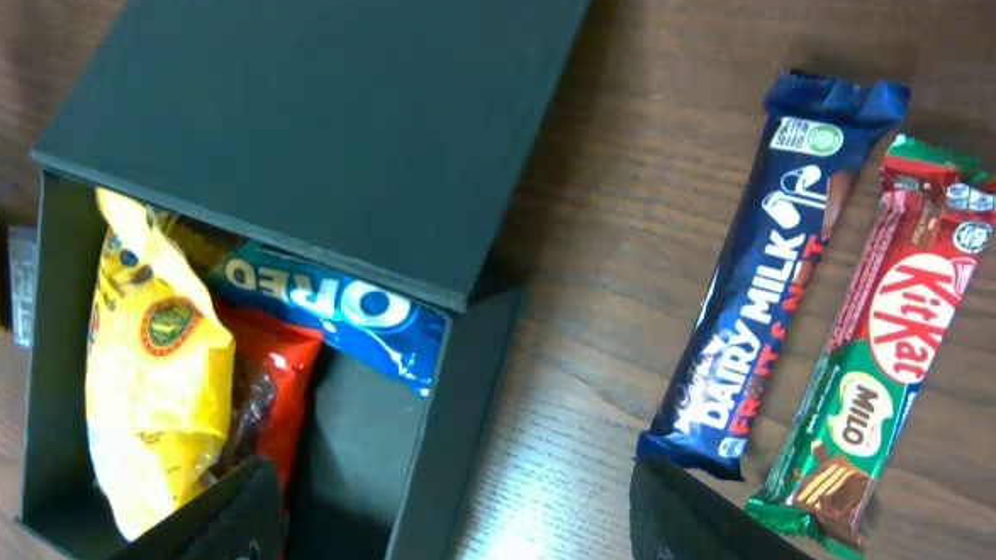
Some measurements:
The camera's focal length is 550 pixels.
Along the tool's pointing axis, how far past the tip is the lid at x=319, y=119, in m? Around 0.133 m forward.
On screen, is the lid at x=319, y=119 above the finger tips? Yes.
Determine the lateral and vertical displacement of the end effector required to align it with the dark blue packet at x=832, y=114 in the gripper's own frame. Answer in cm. Aligning the claw with the dark blue packet at x=832, y=114 in gripper coordinates takes 12.2 cm right and 5.2 cm up.
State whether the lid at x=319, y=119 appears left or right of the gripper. Going by the photo, left.
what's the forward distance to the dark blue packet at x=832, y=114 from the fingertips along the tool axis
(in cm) The dark blue packet at x=832, y=114 is 11.1 cm ahead.
